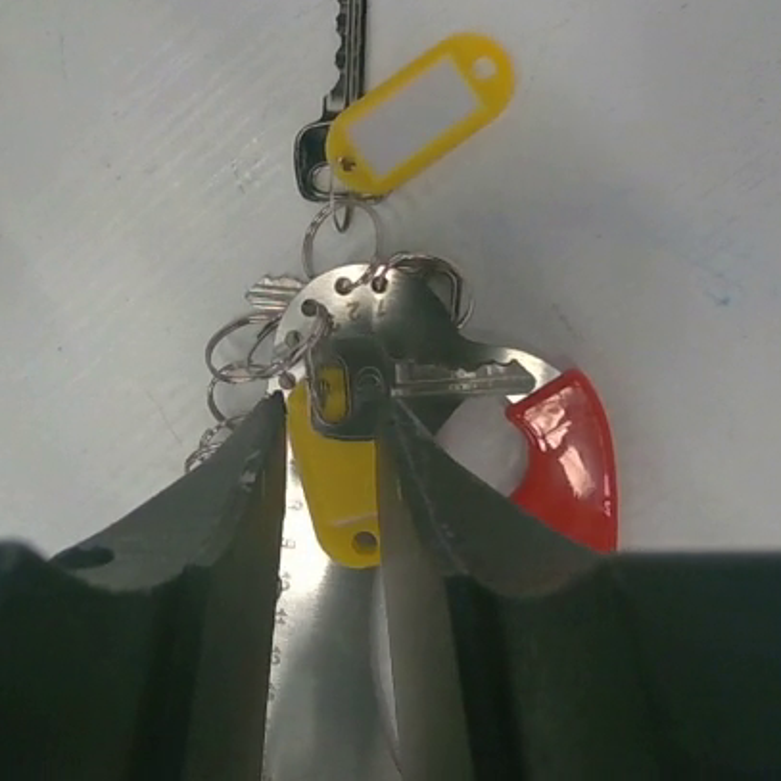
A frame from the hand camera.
1. If the robot turns its camera a little to the left, does the red clip move toward the middle of the view? Return JSON.
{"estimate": "no"}
2. Does the left side of the frame lie nearer to the red clip than the right side does? Return JSON.
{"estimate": "no"}
